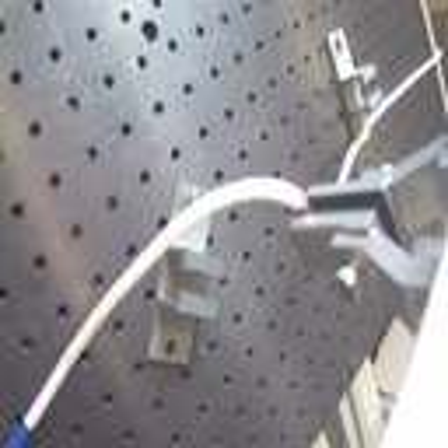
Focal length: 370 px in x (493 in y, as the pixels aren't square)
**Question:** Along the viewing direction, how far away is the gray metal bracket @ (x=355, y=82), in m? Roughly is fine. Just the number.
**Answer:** 0.34

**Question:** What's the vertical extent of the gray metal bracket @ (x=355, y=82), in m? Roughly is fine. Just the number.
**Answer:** 0.03

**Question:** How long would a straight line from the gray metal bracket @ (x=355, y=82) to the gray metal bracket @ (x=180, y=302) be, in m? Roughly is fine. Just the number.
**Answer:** 0.25

